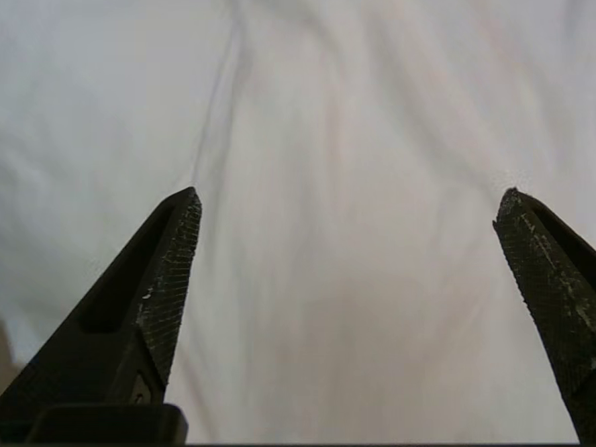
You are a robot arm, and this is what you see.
pixel (x=552, y=158) vs pixel (x=21, y=182) farther: Pixel (x=21, y=182)
measured depth of pixel (x=405, y=60): 0.306 meters
distance pixel (x=21, y=182) to pixel (x=243, y=301): 0.237 meters
pixel (x=243, y=301) camera range: 0.301 meters
